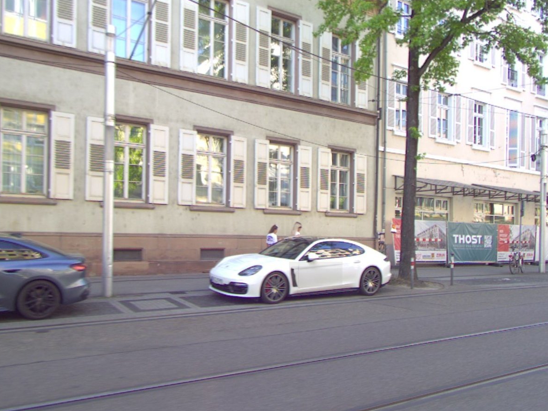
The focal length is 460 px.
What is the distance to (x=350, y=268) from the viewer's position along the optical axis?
1154 cm

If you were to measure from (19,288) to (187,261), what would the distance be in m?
7.26

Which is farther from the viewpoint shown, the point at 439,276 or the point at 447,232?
the point at 447,232

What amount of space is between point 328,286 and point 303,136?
311 inches

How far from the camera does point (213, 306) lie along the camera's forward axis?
9.24 meters

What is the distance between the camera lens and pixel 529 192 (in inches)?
947

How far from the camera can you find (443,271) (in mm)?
17323

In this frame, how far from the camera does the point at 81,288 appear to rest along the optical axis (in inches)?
326

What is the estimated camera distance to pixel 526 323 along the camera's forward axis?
25.9 feet

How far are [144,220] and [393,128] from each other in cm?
1181

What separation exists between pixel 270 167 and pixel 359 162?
3.79 m

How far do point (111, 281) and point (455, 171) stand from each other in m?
17.6

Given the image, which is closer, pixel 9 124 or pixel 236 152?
pixel 9 124

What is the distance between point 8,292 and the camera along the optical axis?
7309 millimetres

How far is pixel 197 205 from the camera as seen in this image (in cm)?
1484

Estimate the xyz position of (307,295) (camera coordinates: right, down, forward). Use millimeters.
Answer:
(783, 2047, 10826)

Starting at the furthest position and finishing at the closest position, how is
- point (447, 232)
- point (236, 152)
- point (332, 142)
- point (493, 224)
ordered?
point (493, 224) > point (447, 232) > point (332, 142) > point (236, 152)

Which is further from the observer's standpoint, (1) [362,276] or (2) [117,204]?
(2) [117,204]

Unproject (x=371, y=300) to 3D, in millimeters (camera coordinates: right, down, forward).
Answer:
(2124, 2029, 10246)

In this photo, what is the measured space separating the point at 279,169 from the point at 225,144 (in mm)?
2869

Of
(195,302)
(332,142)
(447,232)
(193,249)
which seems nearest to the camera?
(195,302)

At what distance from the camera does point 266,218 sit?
16.5 metres

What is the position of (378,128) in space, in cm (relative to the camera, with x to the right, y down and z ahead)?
(436, -311, 1999)
